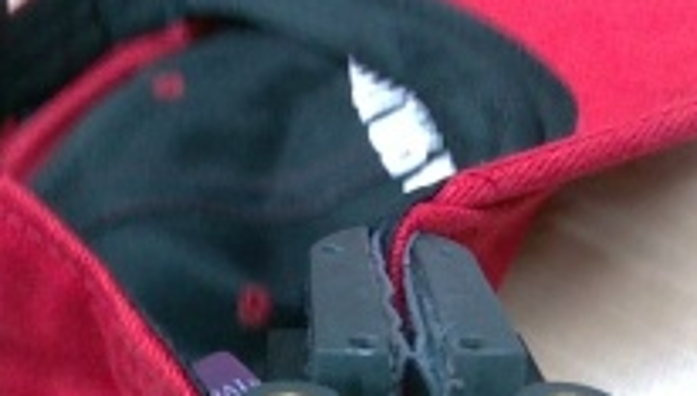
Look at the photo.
Which of these two is further from the camera: the spot at pixel column 695, row 130, the cap near column 624, row 11?
Answer: From the camera's viewpoint, the farther of the spot at pixel column 695, row 130 and the cap near column 624, row 11 is the cap near column 624, row 11.
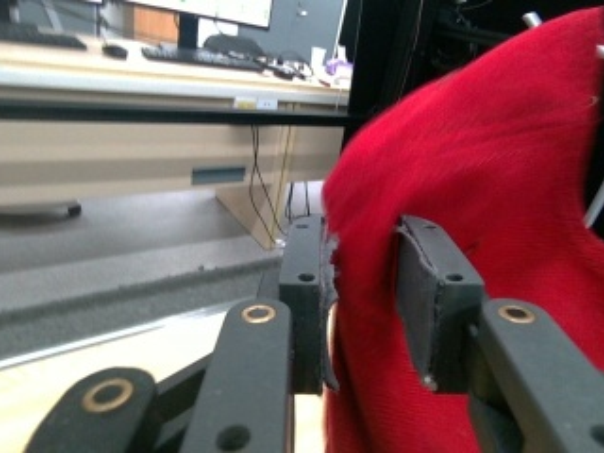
Which of these two is further from the camera: the spot at pixel column 395, row 216, the spot at pixel column 129, row 246?
Answer: From the camera's viewpoint, the farther of the spot at pixel column 395, row 216 and the spot at pixel column 129, row 246 is the spot at pixel column 129, row 246.
